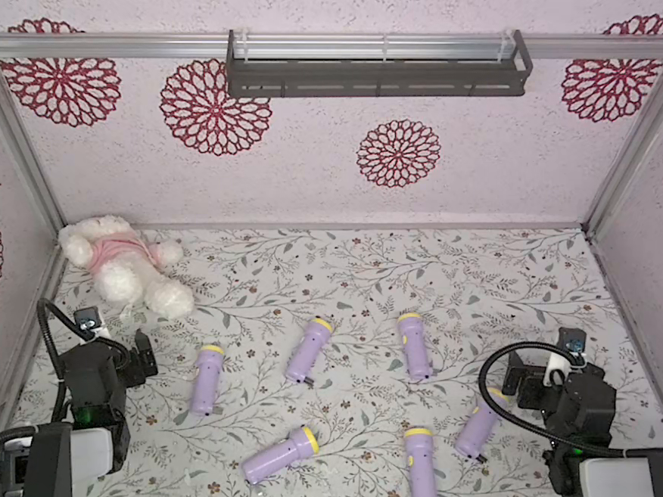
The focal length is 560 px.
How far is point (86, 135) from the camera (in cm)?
109.4
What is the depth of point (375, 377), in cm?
100.1
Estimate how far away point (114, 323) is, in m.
1.067
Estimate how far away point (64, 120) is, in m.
1.073
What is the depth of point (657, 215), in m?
1.068
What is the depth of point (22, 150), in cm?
108.2
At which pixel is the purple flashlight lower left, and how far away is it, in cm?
(306, 443), 88.6 cm
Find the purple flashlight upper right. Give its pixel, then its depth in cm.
(411, 326), 104.5 cm
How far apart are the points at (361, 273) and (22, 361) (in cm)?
67.9
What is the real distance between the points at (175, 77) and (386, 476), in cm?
76.9
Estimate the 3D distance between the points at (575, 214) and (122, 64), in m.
1.000
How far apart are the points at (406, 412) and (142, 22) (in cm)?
78.8
